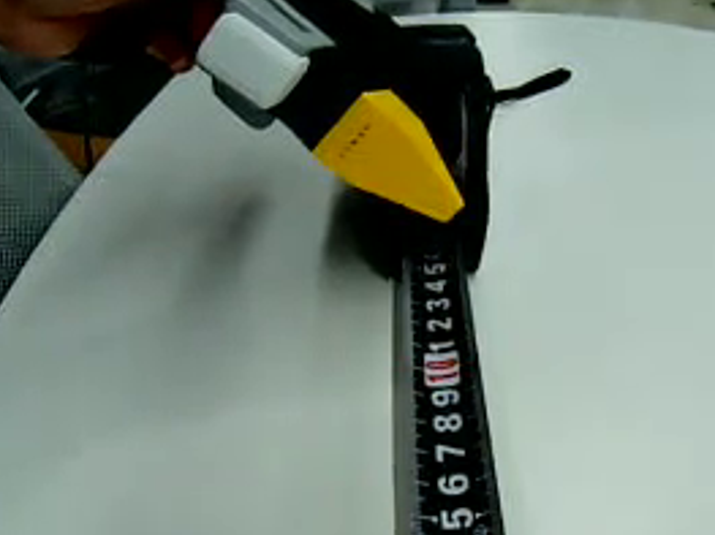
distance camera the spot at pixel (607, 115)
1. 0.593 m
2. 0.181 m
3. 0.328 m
3
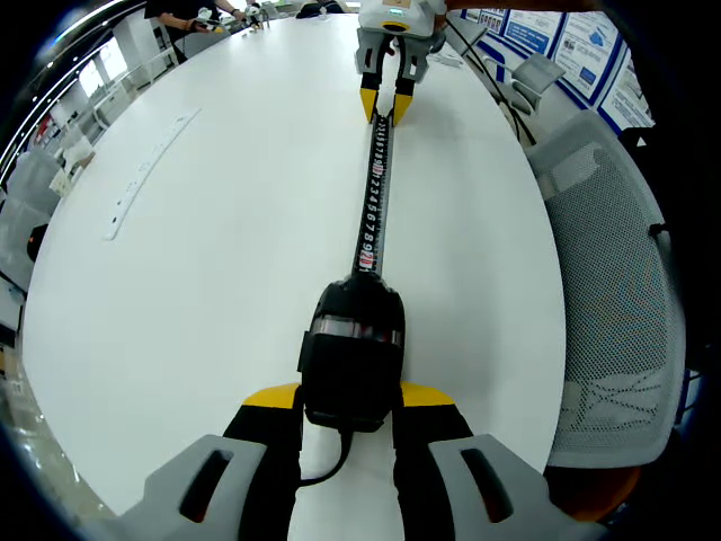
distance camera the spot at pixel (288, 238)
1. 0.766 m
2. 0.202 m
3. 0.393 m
2
